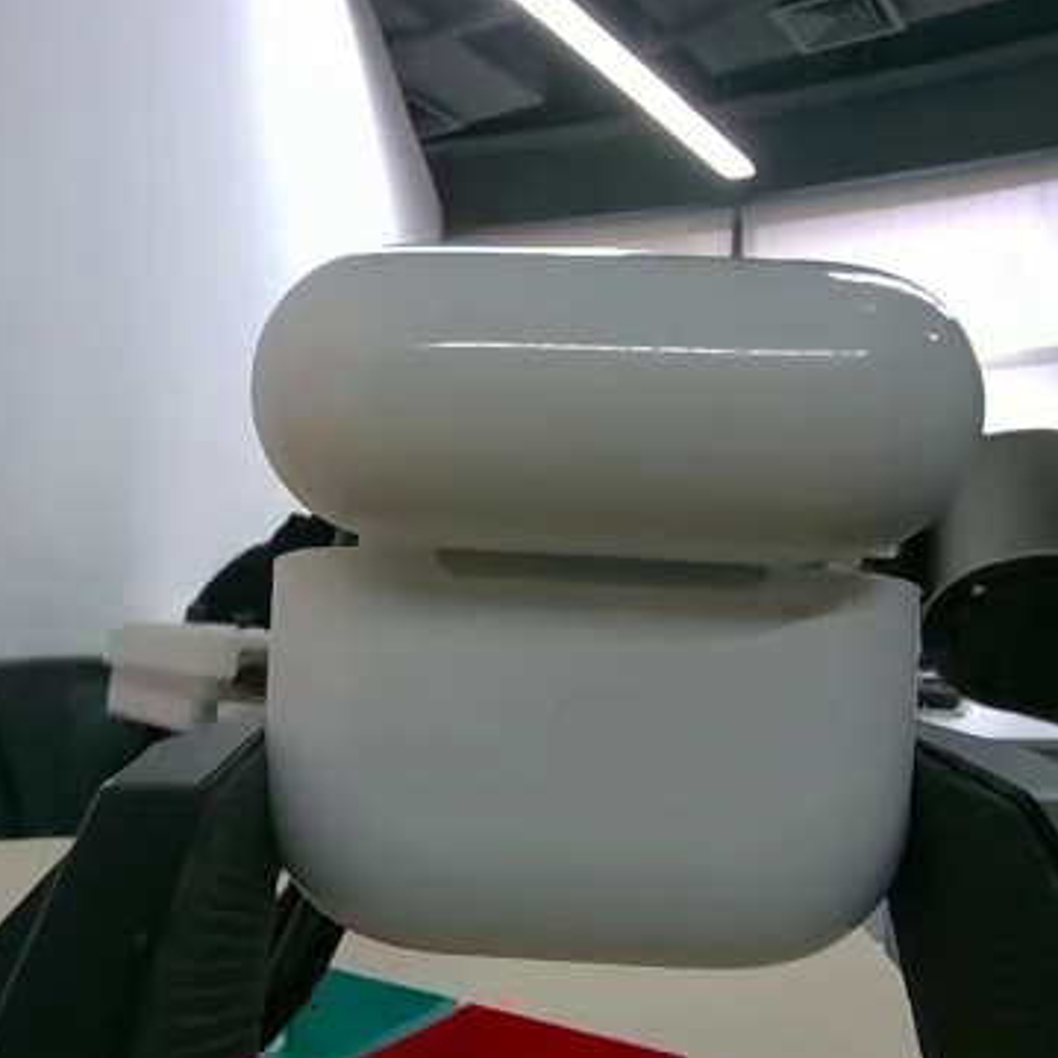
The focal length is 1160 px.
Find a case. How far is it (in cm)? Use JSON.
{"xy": [595, 662], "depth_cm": 8.6}
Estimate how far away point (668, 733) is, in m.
0.085
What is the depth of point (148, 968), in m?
0.064
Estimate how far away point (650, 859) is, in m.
0.085
